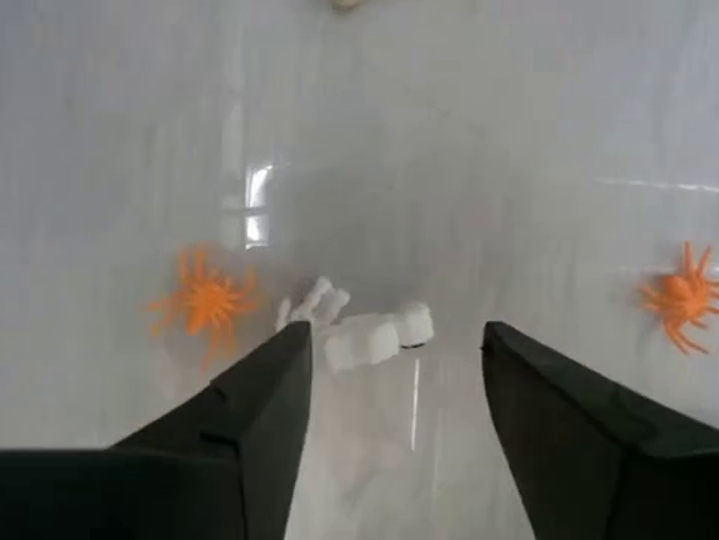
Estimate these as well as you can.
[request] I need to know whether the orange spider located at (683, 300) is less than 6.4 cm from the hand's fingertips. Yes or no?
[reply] no
